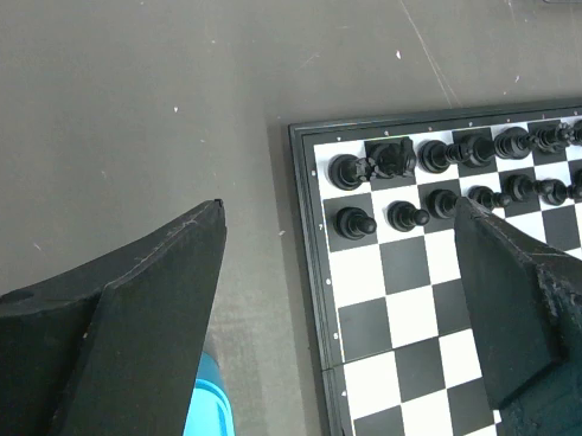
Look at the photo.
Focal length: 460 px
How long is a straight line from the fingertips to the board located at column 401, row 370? Around 20.9 cm
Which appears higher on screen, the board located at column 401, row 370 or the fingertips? The fingertips
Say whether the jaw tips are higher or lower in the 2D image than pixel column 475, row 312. Higher
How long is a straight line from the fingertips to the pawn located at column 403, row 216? Around 17.1 cm
